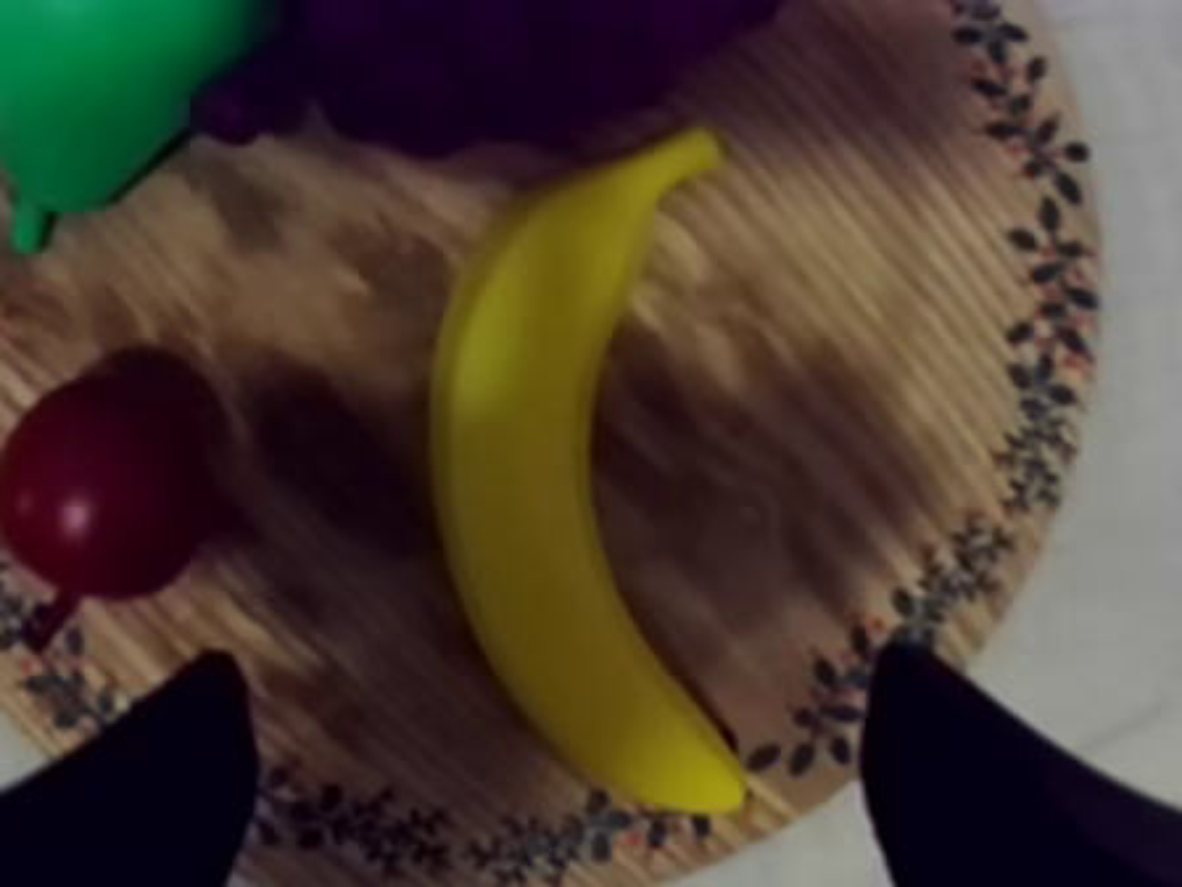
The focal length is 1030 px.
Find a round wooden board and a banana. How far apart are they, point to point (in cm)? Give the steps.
Round wooden board: pixel (819, 397), depth ≈ 23.0 cm
Banana: pixel (542, 502), depth ≈ 19.5 cm
Difference across the image ≈ 6.5 cm
Depth difference = 23.0 - 19.5 = 3.5 cm
Total distance = √(difference across the image² + depth difference²) = √(6.5² + 3.5²) = 7.4 cm
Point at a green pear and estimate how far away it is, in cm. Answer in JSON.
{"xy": [93, 96], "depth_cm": 16.3}
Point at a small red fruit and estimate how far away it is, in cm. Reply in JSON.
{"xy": [106, 489], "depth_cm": 17.8}
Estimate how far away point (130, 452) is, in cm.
18.1
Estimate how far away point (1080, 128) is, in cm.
21.8
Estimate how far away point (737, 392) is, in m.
0.229
